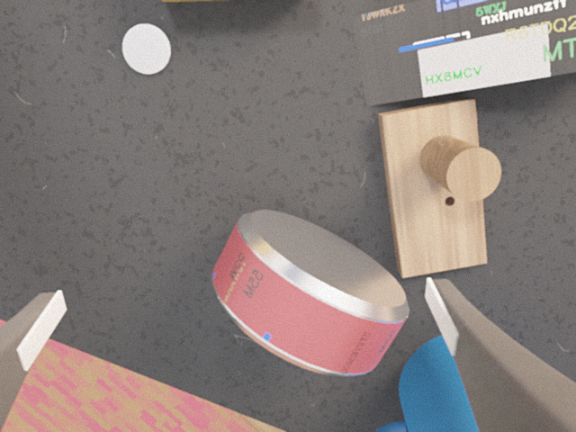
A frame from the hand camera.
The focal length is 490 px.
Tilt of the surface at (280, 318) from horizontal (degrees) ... 20
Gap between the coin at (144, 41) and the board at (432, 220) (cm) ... 10.4
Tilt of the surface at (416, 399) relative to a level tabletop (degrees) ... 86
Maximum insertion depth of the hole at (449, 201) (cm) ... 0.7
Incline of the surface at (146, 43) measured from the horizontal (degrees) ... 0
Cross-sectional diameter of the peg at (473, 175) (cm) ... 2.2
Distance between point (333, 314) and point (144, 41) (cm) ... 15.3
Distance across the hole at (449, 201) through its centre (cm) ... 0.5
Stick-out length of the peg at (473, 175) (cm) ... 4.0
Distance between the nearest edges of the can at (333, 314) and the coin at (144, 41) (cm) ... 8.0
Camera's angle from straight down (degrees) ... 17
